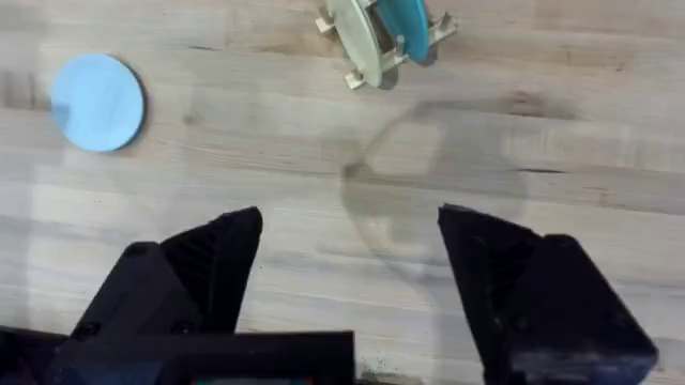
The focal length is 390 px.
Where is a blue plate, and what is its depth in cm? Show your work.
Position in the image: (99, 105)
Edges: (97, 55), (97, 151)
Size in the image = 151 − 55 = 96 px
Physical size ≈ 11.3 cm
Depth = focal length × physical size / size in the image = 390 × 11.3 / 96 = 45.9 cm
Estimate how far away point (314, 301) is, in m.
0.47
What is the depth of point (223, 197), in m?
0.47
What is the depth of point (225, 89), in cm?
45.5
